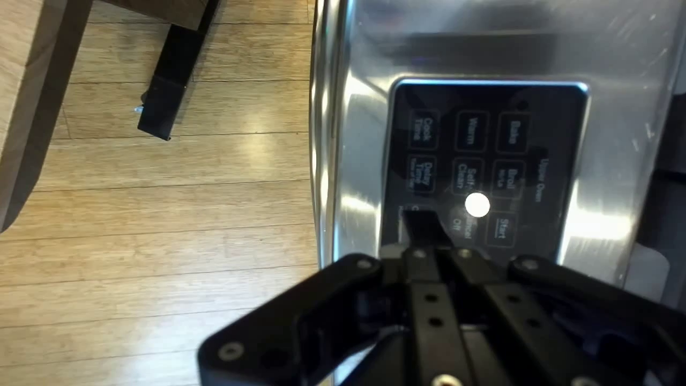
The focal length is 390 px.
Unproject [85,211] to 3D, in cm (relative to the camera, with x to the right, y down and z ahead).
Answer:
(-70.4, 4.5, 106.3)

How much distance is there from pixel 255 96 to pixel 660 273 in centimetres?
97.1

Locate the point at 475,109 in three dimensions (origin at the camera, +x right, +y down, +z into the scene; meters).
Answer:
(0.063, -0.041, 0.190)

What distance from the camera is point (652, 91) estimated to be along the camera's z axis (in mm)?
171

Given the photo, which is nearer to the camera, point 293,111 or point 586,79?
point 586,79

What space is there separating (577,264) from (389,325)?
0.120 metres

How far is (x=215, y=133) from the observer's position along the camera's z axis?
1.045 m

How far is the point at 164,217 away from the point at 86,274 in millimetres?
285

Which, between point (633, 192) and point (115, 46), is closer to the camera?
point (633, 192)

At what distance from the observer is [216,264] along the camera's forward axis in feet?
3.823

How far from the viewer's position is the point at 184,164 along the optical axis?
105.9 cm

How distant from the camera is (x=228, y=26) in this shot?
0.964m

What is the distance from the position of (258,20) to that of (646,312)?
1.027 metres

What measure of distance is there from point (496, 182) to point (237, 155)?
0.954 m

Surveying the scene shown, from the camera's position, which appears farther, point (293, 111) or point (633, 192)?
point (293, 111)

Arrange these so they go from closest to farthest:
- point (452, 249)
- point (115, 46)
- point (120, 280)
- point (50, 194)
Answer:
point (452, 249)
point (115, 46)
point (50, 194)
point (120, 280)

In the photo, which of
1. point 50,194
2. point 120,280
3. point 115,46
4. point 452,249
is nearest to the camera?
point 452,249

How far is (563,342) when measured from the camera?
0.081 m

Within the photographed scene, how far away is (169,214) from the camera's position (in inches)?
43.22

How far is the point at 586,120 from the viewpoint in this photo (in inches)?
7.07

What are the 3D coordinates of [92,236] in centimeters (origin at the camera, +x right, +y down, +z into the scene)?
(-69.9, 11.4, 108.8)

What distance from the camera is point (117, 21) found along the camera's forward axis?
92.8cm

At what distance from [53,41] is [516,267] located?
377 millimetres
